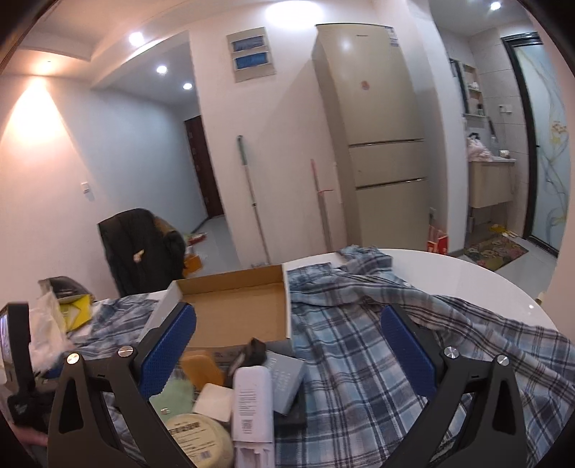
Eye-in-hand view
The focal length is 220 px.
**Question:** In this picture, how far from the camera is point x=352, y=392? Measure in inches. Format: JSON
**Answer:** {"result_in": 7.5}

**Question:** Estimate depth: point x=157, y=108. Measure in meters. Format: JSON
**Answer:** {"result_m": 2.759}

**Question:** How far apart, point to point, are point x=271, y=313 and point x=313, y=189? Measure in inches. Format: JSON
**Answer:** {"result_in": 57.2}

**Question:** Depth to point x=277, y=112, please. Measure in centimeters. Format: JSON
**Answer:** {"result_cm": 147.7}

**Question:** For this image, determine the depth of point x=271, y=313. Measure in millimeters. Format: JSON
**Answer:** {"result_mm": 353}

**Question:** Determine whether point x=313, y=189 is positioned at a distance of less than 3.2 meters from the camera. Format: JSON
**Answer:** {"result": true}

